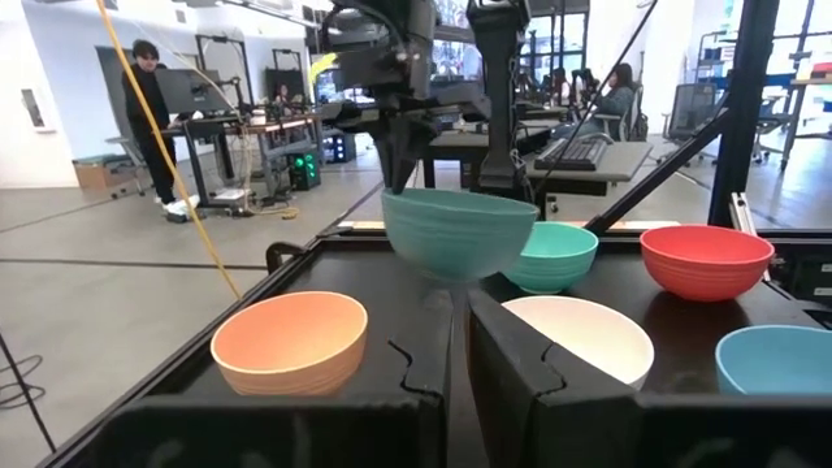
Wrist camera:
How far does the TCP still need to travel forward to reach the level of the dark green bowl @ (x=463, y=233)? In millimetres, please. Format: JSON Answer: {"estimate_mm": 222}
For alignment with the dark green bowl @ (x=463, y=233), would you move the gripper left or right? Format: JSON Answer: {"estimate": "right"}
